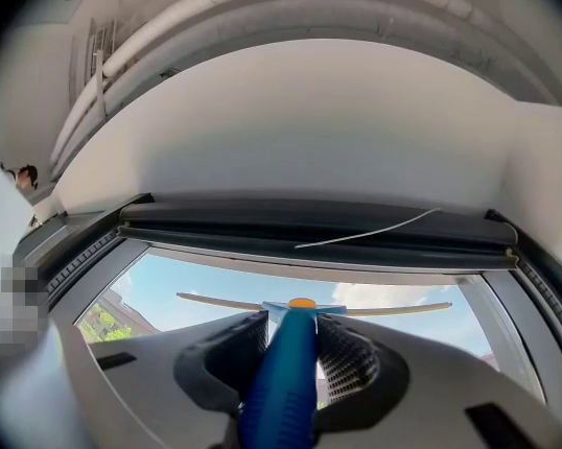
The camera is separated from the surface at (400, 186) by 232 mm.
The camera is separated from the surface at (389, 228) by 166 mm.
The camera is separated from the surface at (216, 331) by 64 mm.
